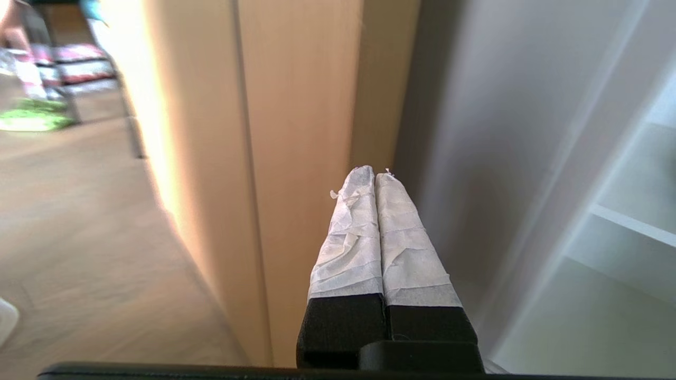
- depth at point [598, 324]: 0.820 metres
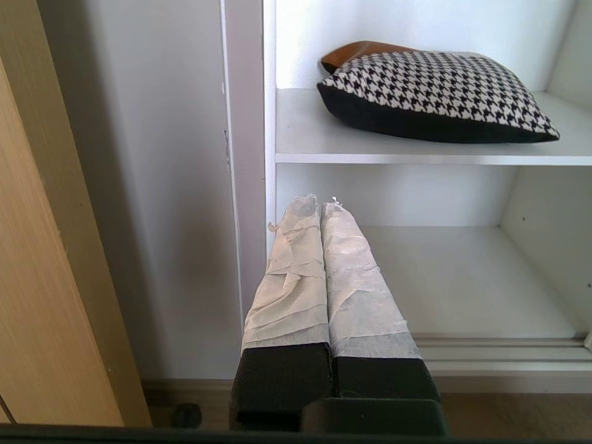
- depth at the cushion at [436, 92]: 0.726 metres
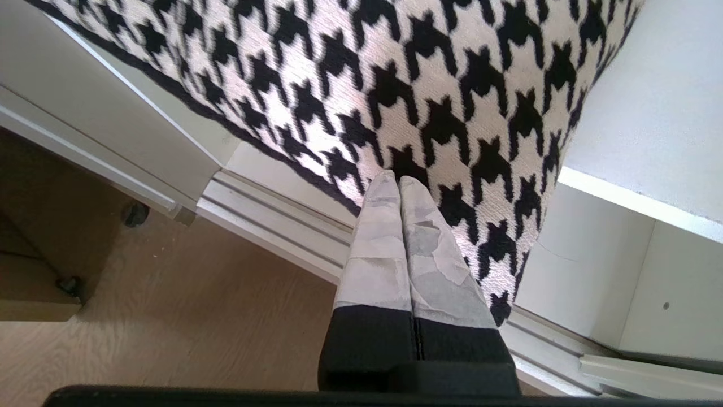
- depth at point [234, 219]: 0.703 metres
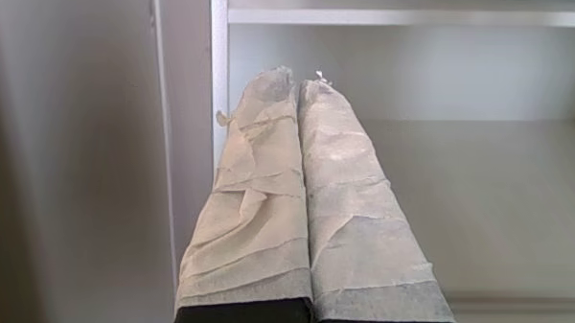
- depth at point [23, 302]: 0.752 metres
